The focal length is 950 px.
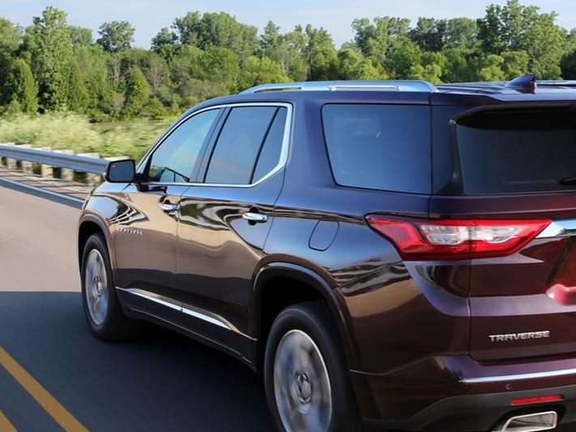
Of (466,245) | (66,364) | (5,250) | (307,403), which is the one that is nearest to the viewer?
(466,245)

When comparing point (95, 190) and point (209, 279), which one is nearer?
point (209, 279)

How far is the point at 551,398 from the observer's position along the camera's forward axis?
365cm

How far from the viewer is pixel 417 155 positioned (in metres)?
3.84

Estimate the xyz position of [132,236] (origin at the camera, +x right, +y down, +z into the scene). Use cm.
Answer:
(-102, 13, 639)

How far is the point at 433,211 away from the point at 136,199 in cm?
315

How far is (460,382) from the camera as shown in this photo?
362 centimetres

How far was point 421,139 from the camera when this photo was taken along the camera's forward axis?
3.84 m

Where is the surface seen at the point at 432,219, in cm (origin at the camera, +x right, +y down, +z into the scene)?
(56, 1, 364)

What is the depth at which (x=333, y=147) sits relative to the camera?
14.4 ft

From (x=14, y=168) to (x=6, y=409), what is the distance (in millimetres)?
21288

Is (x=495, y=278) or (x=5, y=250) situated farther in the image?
(x=5, y=250)

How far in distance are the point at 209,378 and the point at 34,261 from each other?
17.1ft

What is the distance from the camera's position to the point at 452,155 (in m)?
3.71

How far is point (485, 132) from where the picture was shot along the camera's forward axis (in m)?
3.77

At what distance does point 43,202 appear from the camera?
16860mm

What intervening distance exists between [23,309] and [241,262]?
12.8 ft

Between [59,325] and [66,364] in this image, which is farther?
[59,325]

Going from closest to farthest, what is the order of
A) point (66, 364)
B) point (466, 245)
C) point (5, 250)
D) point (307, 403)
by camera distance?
point (466, 245) → point (307, 403) → point (66, 364) → point (5, 250)

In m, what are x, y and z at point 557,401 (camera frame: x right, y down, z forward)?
(1.04, 0.71, 3.66)

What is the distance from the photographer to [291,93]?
16.2ft

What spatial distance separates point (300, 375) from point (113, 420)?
1319 mm

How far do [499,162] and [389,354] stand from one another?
88cm
